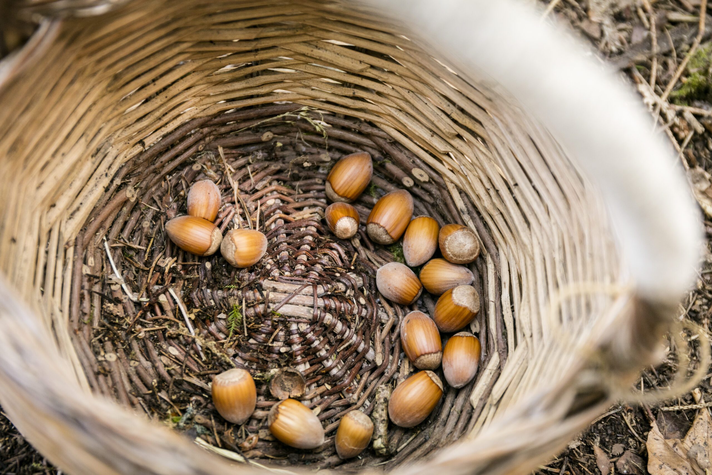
[request] Planning a pinch grasp: is the nut shell at pixel (415,399) narrower than the 0.034 metres finger gap?
(A) Yes
(B) No
[reply] A
[request] What's the z-distance of the twig at pixel (187,320) from the camera?
(A) 0.124 metres
(B) 0.632 metres
(C) 0.214 metres
(D) 0.368 metres
[reply] C
[request] Please compute the straight-line distance between the nut shell at pixel (415,399) and the twig at pixel (187,320).
(A) 0.029 metres
(B) 0.017 metres
(C) 0.049 metres
(D) 0.083 metres
[reply] D
[request] Whats the length of the nut shell at pixel (415,399)
Give it in metres.
[reply] 0.022 metres.
